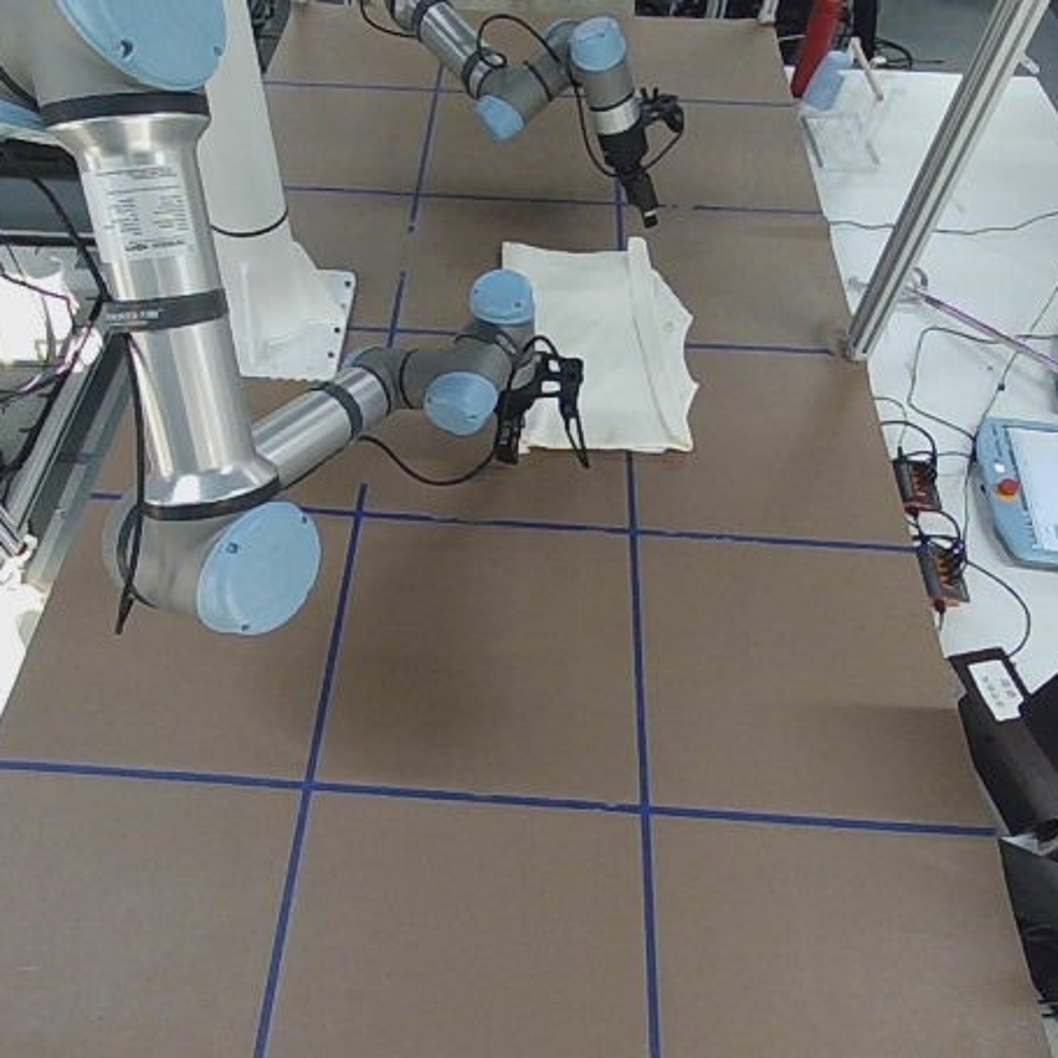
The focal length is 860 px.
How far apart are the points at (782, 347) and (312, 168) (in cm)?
100.7
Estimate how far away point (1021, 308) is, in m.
1.67
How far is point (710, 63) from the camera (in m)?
2.02
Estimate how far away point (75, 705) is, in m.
1.07
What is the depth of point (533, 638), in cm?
113.5
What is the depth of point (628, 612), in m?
1.16
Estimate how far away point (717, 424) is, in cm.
135.7
